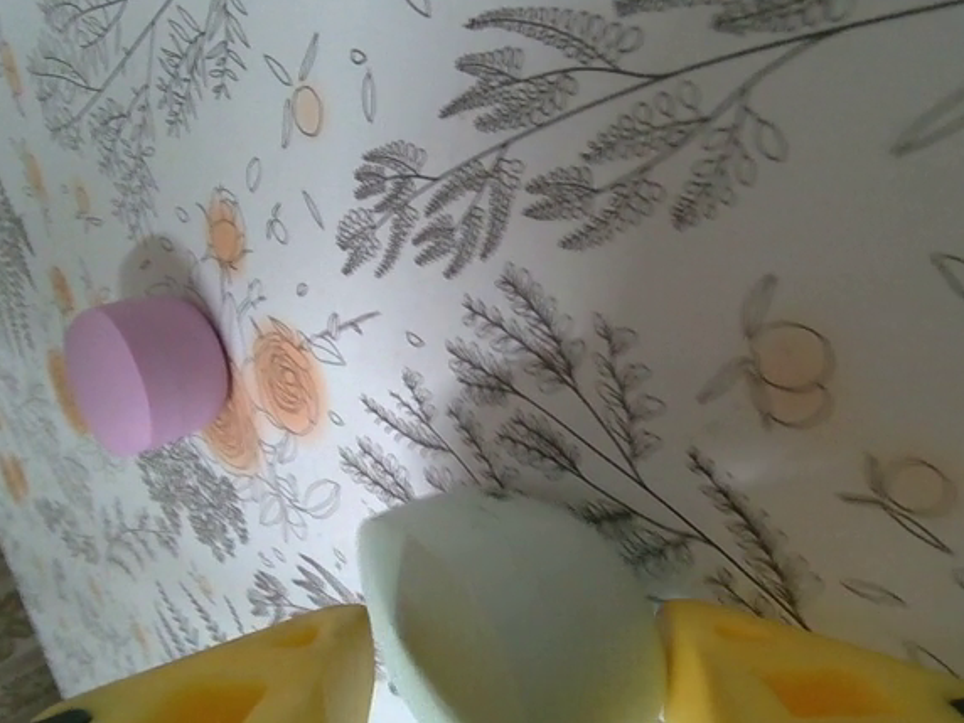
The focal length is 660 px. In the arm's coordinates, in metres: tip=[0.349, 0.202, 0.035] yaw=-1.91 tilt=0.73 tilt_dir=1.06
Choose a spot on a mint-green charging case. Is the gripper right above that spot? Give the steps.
Mint-green charging case: pixel (511, 644)
Spot straight below the gripper: (515, 632)
Error right in the picture ≈ 0.008 m
Error up in the picture ≈ 0.009 m
Picture right, in the arm's axes = (cos(yaw), sin(yaw)) = (cos(-1.91), sin(-1.91)) = (-0.333, -0.943)
Picture up, in the arm's axes = (-sin(yaw), cos(yaw)) = (0.943, -0.333)
Move = error right × picture right + error up × picture up = 0.008 × (-0.333, -0.943) + 0.009 × (0.943, -0.333) = (0.006, -0.011) m
New position = tip + move = (0.349, 0.202) + (0.006, -0.011) = (0.355, 0.191) m
Distance to move = √(0.006² + (-0.011)²) = 0.013 m
Lined up (within 0.02 m)? 0.013 < 0.02, so yes
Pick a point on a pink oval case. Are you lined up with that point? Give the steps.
Pink oval case: pixel (145, 374)
Spot straight below the gripper: (515, 632)
Error right in the picture ≈ -0.114 m
Error up in the picture ≈ 0.017 m
Picture right, in the arm's axes = (cos(yaw), sin(yaw)) = (cos(-1.91), sin(-1.91)) = (-0.333, -0.943)
Picture up, in the arm's axes = (-sin(yaw), cos(yaw)) = (0.943, -0.333)
Move = error right × picture right + error up × picture up = -0.114 × (-0.333, -0.943) + 0.017 × (0.943, -0.333) = (0.054, 0.102) m
New position = tip + move = (0.349, 0.202) + (0.054, 0.102) = (0.403, 0.304) m
Distance to move = √(0.054² + 0.102²) = 0.115 m
Lined up (within 0.02 m)? 0.115 ≥ 0.02, so no
